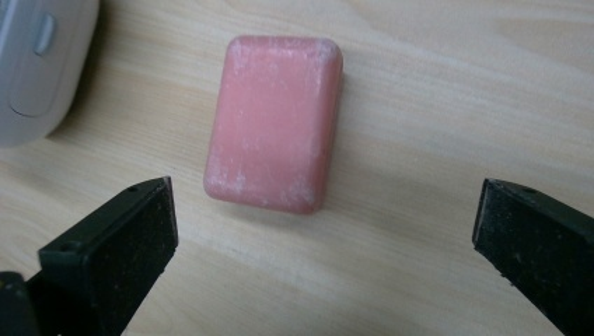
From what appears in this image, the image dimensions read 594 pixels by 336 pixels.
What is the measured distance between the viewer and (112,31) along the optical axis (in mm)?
195

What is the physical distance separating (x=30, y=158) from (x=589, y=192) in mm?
313

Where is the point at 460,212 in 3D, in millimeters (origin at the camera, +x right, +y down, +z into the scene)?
(75, 20, 139)

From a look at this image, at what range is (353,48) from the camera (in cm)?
15.6

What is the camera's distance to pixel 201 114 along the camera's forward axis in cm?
17.5

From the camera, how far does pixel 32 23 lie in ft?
0.464

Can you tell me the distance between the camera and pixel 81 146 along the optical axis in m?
0.194

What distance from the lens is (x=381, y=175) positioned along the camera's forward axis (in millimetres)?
148

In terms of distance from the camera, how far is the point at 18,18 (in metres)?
0.137

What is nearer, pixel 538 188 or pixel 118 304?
pixel 118 304

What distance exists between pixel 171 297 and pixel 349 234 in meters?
0.107

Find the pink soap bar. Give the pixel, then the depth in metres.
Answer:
[275,122], 0.130 metres

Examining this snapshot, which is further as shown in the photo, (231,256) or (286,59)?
(231,256)

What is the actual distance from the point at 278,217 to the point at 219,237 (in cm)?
3.6

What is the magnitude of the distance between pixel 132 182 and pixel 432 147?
169mm

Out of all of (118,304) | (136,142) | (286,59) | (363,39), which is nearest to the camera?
(118,304)

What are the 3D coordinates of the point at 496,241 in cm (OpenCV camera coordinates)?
(5.4, 2.0, 8.2)

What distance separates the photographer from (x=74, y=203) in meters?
0.192
